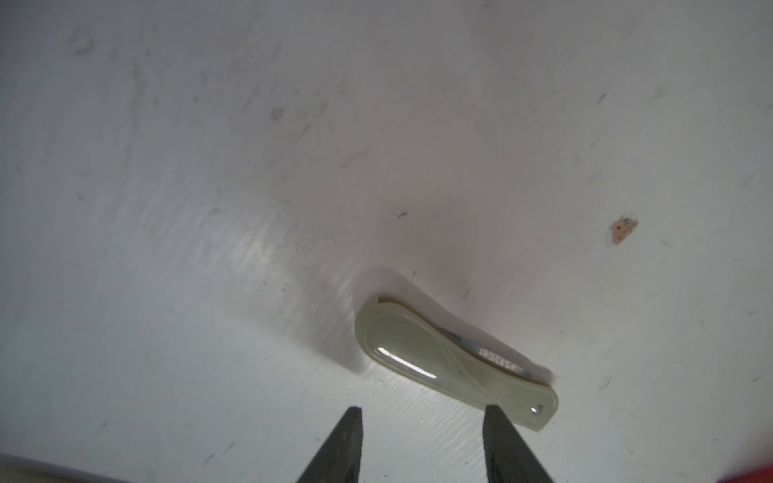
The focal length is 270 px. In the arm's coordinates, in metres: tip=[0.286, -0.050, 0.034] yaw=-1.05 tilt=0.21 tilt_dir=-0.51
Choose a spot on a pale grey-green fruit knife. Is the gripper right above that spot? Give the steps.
Pale grey-green fruit knife: at (443, 355)
Going straight down, the gripper lands at: (394, 371)
Offset right in the image ~ 0.018 m
Offset up in the image ~ 0.010 m
Image right, in the arm's axes = (cos(yaw), sin(yaw)) = (cos(-1.05), sin(-1.05)) = (0.498, -0.867)
Image up, in the arm's axes = (-sin(yaw), cos(yaw)) = (0.867, 0.498)
Move = offset right * image right + offset up * image up = 0.018 * (0.498, -0.867) + 0.010 * (0.867, 0.498) = (0.018, -0.011) m
New position = tip + move = (0.286, -0.050) + (0.018, -0.011) = (0.304, -0.061) m
Length of the move = sqrt(0.018**2 + (-0.011)**2) = 0.021 m
Lined up (within 0.02 m)? 0.021 >= 0.02, so no
